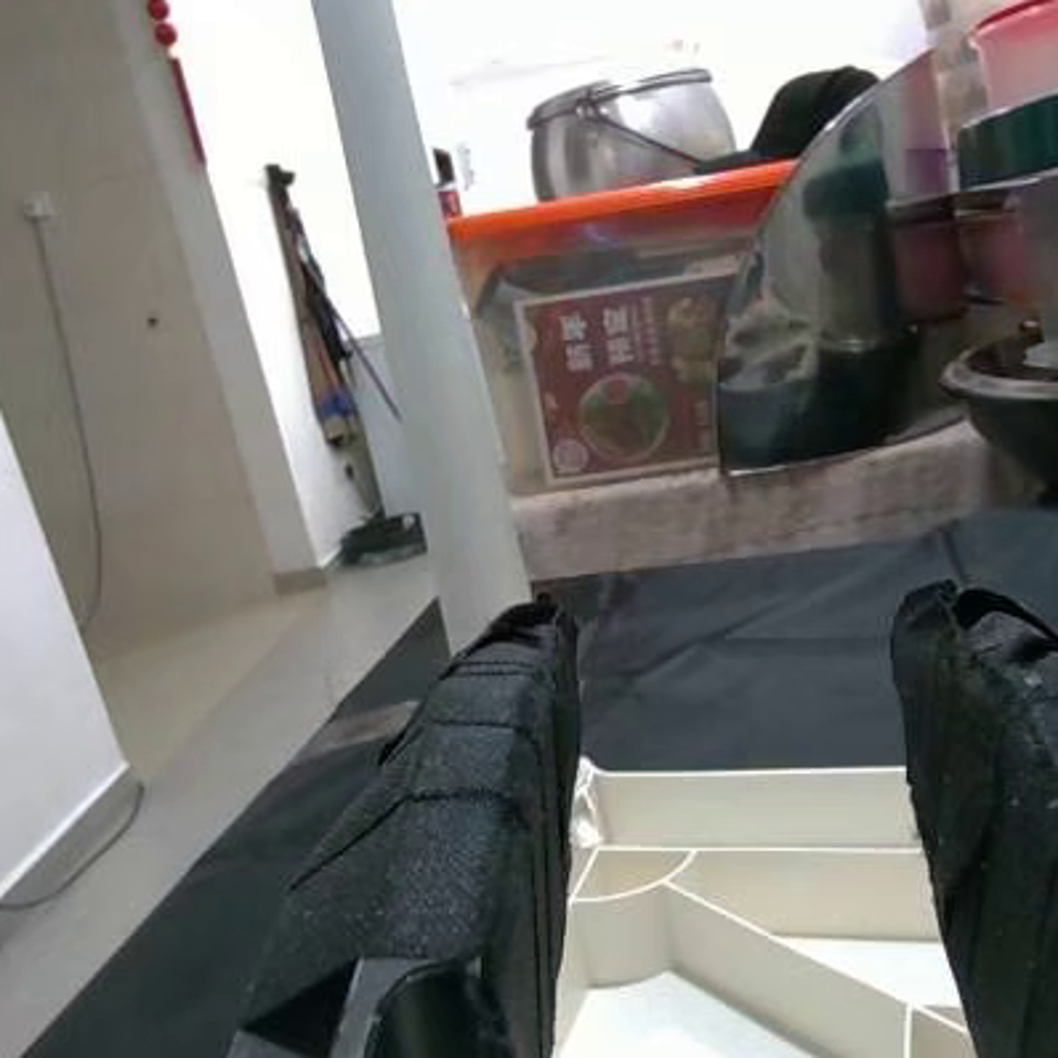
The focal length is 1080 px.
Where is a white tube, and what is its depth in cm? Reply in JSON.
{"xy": [423, 320], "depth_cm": 38.4}
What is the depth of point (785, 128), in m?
1.147
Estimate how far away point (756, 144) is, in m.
1.176
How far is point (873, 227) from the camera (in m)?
1.052
